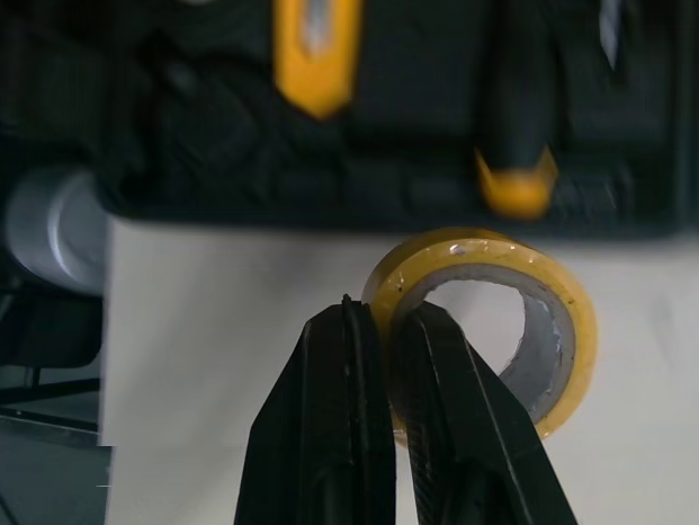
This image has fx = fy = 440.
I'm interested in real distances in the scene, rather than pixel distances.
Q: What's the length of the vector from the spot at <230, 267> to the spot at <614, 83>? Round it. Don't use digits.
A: Six inches.
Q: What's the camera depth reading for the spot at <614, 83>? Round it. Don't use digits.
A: Five inches.
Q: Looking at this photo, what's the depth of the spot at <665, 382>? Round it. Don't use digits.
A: Six inches.
